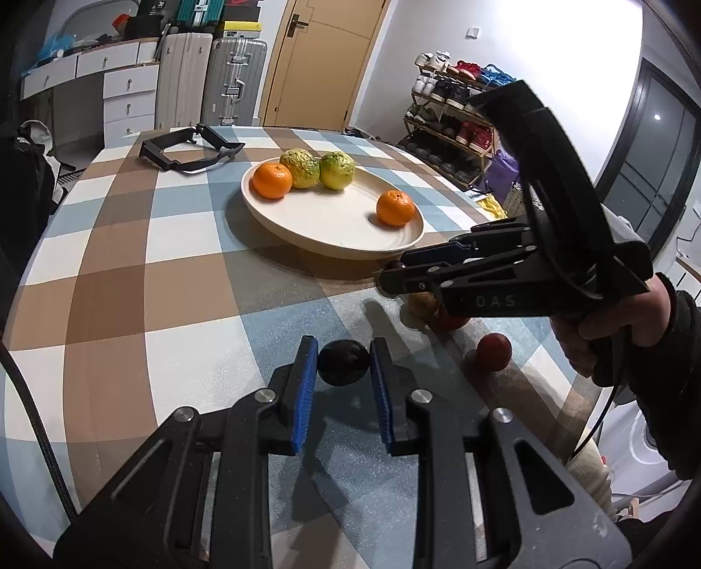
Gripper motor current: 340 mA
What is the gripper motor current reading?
340 mA
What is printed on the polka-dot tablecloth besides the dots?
The tablecloth doesn't have polka dots; it has a checked pattern.
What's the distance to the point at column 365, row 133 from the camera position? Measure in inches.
91.3 inches.
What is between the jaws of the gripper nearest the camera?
A small, dark, round object is between the jaws.
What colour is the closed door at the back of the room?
The door is a light brown or tan colour.
